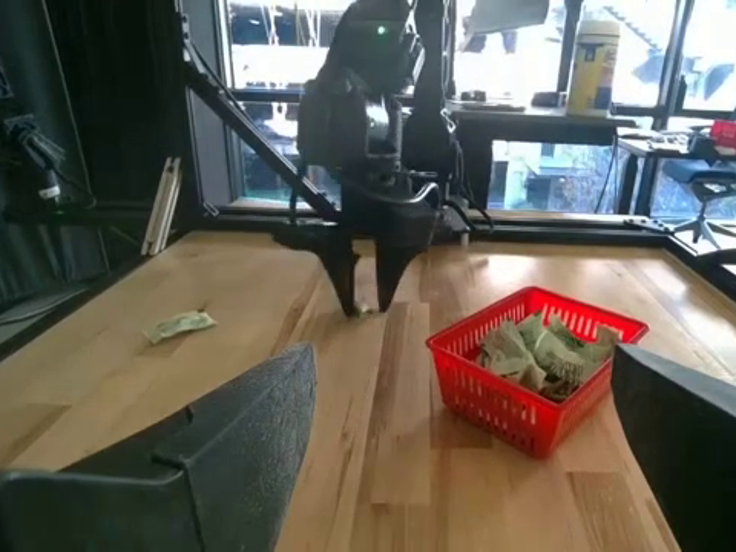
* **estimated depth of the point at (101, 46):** 5.2 ft
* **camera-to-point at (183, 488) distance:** 0.2 ft
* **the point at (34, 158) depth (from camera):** 2.4 ft
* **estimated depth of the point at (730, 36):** 8.7 ft
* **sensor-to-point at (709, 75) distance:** 9.1 ft
